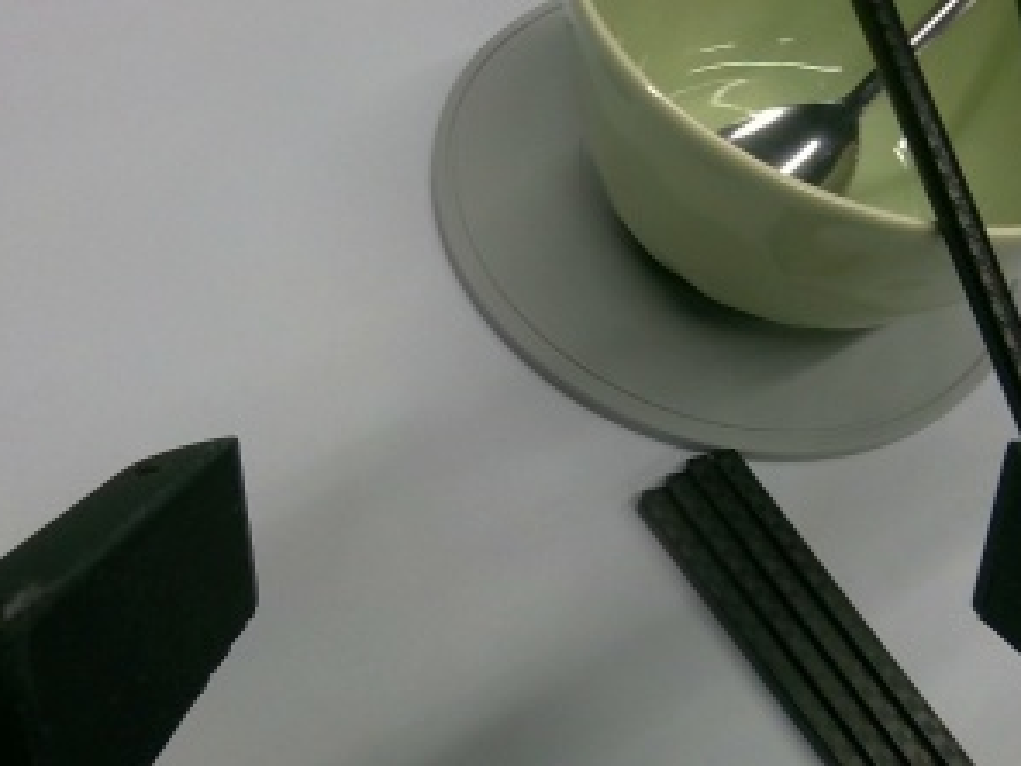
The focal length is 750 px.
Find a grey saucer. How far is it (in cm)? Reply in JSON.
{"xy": [712, 377], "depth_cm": 17.3}
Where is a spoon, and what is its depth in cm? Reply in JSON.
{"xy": [798, 136], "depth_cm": 16.7}
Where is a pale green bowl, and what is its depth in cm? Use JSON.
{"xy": [798, 253], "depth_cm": 13.0}
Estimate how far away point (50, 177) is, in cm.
18.5
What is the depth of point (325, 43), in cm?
21.2
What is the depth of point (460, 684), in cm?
14.4
